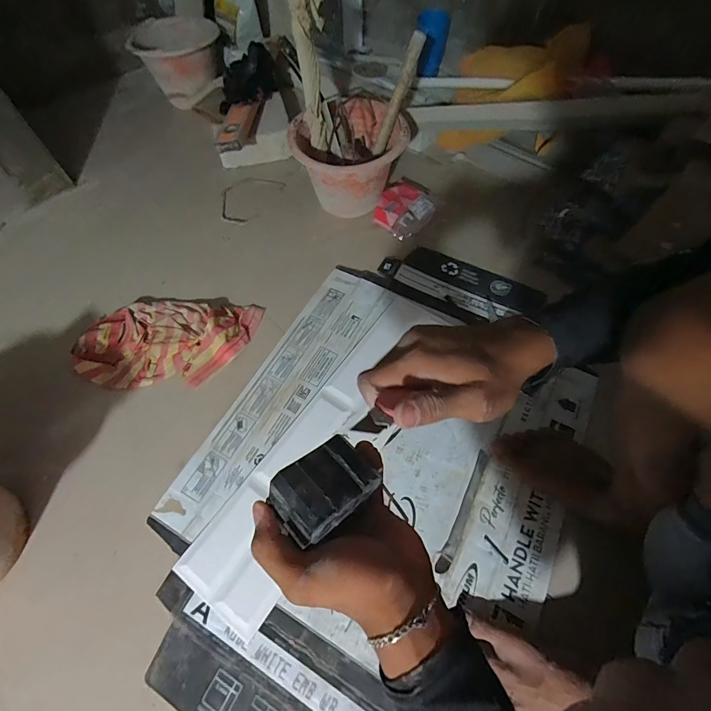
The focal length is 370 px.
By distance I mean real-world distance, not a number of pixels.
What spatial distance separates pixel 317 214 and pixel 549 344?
2.248ft

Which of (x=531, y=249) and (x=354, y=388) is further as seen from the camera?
(x=531, y=249)

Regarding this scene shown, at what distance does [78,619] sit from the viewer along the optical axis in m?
0.501

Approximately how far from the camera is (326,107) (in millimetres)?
709

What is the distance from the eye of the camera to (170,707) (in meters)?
0.461

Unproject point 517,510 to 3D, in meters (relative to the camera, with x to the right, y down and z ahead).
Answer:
(0.250, 0.239, 0.565)

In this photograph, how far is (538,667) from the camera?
442 mm

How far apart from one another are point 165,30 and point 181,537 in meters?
1.066

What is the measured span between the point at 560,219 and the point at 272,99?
0.719 meters

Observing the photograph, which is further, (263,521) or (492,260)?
(492,260)

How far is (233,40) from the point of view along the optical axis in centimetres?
97.1

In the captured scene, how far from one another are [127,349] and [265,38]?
89.1cm

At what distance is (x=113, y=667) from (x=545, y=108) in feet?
3.879

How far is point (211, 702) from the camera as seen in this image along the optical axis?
1.516 feet

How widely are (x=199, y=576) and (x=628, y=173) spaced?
0.926 meters

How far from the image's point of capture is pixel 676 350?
241mm

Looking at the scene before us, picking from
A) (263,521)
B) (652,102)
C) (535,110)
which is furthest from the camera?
(535,110)

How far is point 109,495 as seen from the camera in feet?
1.842

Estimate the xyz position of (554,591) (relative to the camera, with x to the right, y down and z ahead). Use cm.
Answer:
(27.9, 33.0, 51.3)

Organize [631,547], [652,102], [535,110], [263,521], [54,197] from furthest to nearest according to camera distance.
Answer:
[54,197] → [535,110] → [652,102] → [631,547] → [263,521]

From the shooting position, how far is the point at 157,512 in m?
0.566

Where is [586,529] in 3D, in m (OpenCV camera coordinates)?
(0.341, 0.257, 0.543)

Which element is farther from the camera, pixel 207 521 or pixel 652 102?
pixel 652 102
